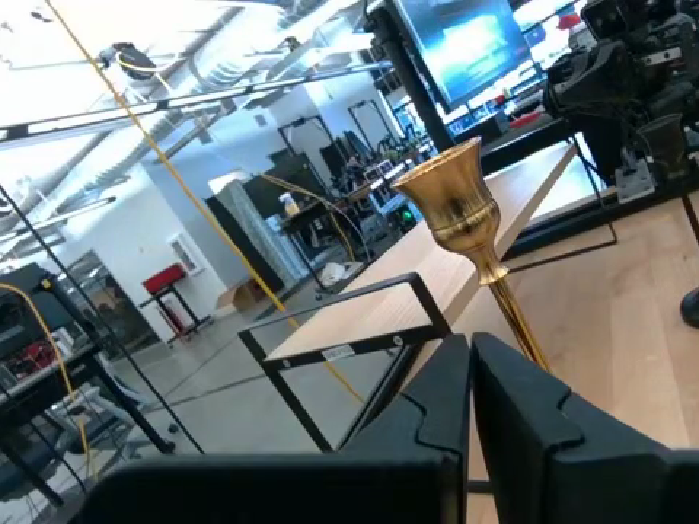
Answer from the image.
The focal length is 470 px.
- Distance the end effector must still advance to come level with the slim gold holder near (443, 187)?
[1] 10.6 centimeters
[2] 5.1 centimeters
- [2]
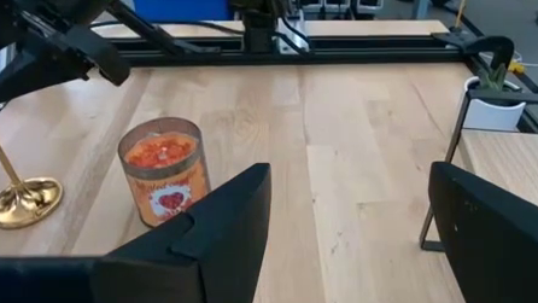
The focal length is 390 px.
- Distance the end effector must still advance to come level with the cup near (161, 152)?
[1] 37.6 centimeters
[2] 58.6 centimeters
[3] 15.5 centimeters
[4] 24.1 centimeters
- [4]
